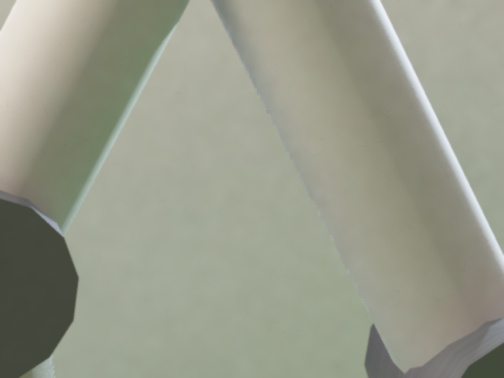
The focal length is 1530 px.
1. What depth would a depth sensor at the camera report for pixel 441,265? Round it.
23 inches
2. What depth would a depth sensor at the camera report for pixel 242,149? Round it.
37 inches
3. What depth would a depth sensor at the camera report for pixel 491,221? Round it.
35 inches
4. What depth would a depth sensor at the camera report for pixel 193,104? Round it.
38 inches
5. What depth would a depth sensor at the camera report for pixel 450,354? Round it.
23 inches
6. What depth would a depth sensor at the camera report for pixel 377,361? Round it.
25 inches
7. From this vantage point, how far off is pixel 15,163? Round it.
22 inches
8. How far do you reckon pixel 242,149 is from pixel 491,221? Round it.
6 inches
